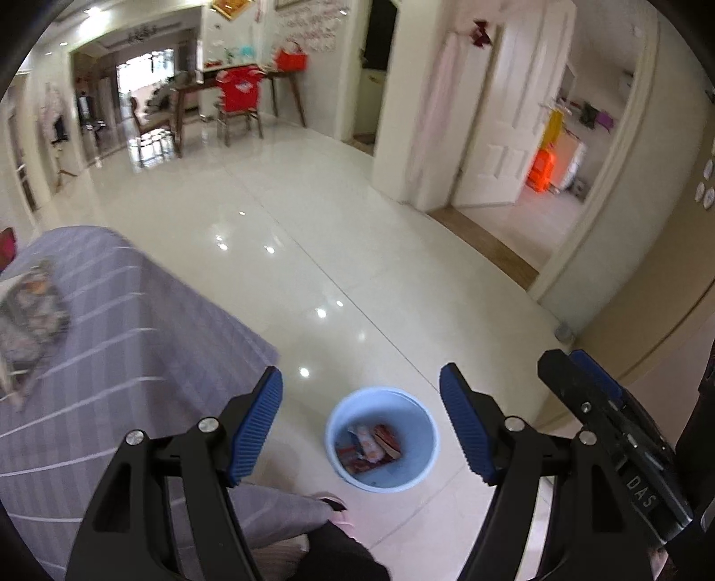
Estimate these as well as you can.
Which object, the surface at (178, 255) or the surface at (353, 348), has more distance to the camera? Answer in JSON.
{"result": "surface at (178, 255)"}
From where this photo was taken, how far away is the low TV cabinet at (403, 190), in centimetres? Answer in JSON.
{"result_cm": null}
